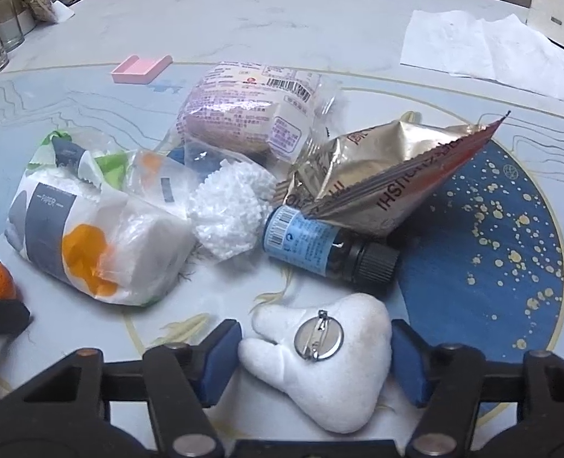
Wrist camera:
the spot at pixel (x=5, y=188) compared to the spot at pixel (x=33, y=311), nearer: the spot at pixel (x=33, y=311)
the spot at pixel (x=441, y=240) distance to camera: 0.196 m
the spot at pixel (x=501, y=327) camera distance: 0.163 m
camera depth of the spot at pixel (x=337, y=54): 0.327 m
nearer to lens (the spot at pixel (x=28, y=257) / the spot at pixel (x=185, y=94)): the spot at pixel (x=28, y=257)
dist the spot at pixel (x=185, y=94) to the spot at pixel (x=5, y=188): 0.158 m
